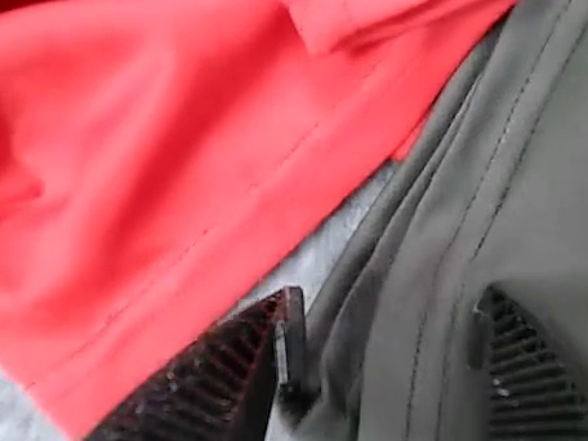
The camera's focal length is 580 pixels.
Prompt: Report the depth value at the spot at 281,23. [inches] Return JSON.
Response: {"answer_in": 4.7}

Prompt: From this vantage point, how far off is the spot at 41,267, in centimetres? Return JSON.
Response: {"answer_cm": 13.5}

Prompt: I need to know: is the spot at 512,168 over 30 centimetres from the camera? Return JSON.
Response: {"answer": false}

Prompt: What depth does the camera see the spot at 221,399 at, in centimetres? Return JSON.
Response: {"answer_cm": 9.7}

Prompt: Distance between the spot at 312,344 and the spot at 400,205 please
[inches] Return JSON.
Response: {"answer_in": 1.5}

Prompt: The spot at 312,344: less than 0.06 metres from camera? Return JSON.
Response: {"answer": false}

